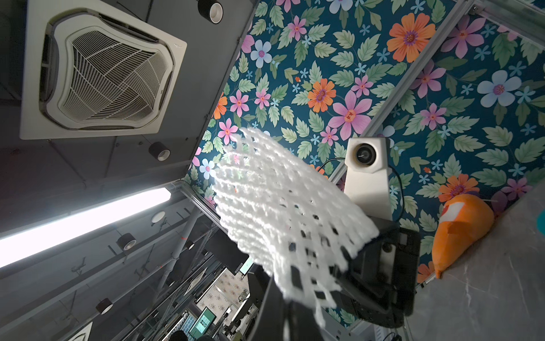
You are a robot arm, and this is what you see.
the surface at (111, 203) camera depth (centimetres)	61.6
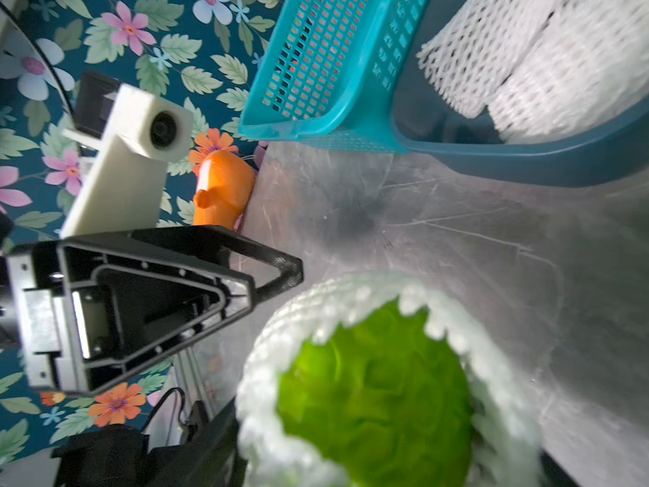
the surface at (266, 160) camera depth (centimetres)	59.6
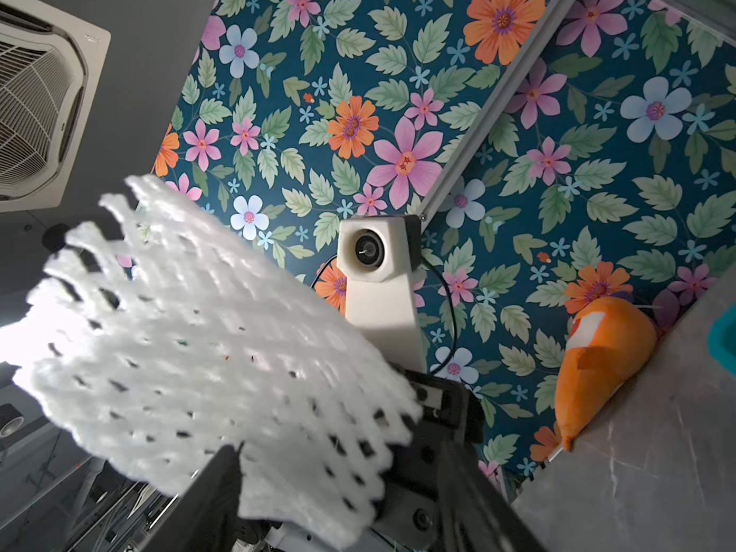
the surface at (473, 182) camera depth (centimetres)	63.6
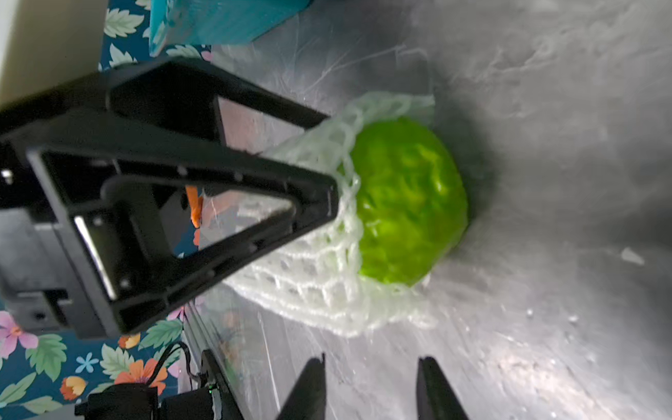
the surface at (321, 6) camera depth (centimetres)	27.8
